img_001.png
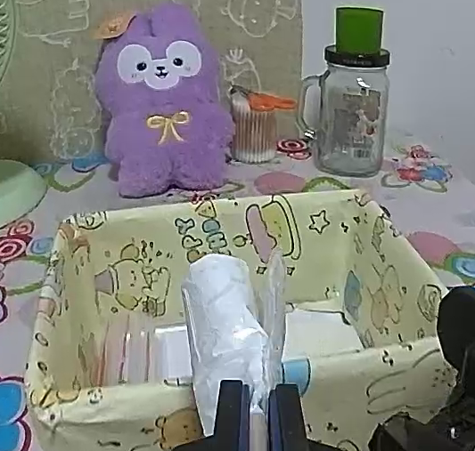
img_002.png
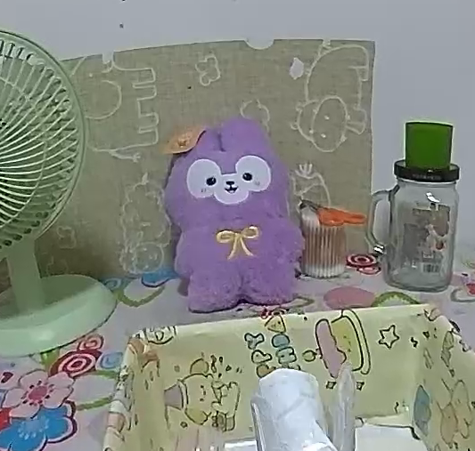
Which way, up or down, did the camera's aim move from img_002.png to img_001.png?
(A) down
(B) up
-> (A)
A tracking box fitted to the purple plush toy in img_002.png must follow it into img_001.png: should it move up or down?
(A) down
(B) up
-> (B)
